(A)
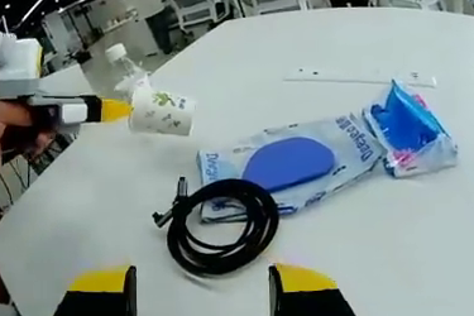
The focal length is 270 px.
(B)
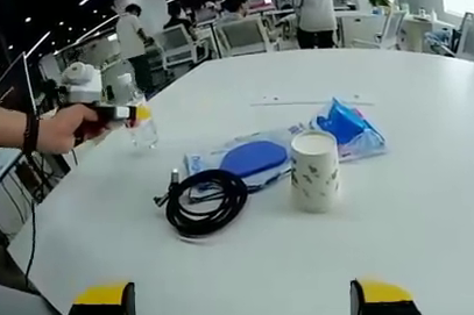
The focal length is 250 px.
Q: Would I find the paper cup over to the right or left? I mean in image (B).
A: right
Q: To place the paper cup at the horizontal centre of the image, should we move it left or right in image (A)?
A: right
